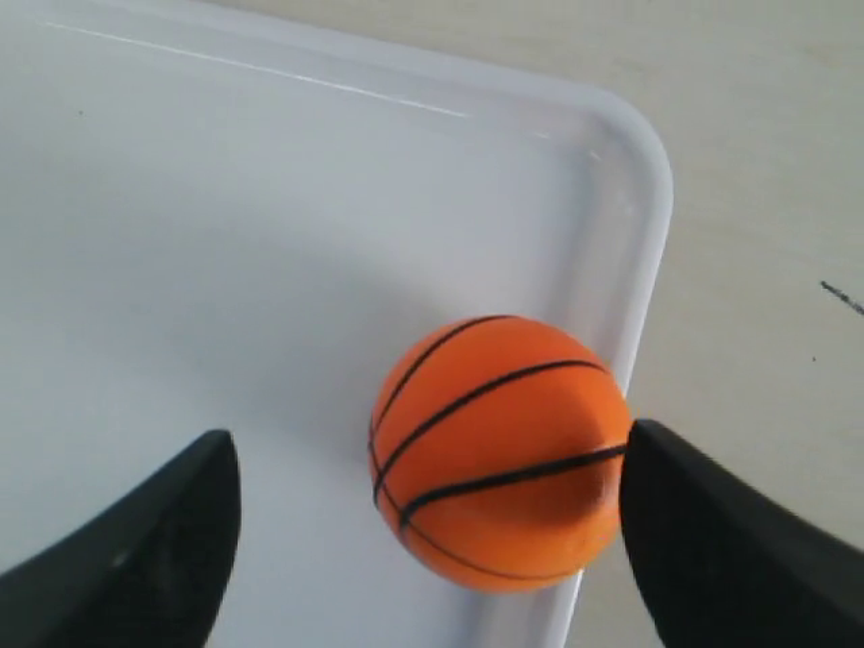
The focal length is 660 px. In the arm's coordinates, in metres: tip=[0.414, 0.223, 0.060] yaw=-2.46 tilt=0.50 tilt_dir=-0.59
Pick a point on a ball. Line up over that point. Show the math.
Ball: pixel (501, 452)
Going straight down, the gripper lands at: (431, 470)
Offset right in the image ≈ 0.013 m
Offset up in the image ≈ 0.004 m
Image right, in the arm's axes = (cos(yaw), sin(yaw)) = (cos(-2.46), sin(-2.46)) = (-0.777, -0.630)
Image up, in the arm's axes = (-sin(yaw), cos(yaw)) = (0.630, -0.777)
Move = offset right × image right + offset up × image up = 0.013 × (-0.777, -0.630) + 0.004 × (0.630, -0.777) = (-0.008, -0.011) m
Target = tip + move = (0.414, 0.223) + (-0.008, -0.011) = (0.406, 0.212) m
Length of the move = √((-0.008)² + (-0.011)²) = 0.014 m
Lined up before moving (within 0.02 m)? 0.014 < 0.02, so yes
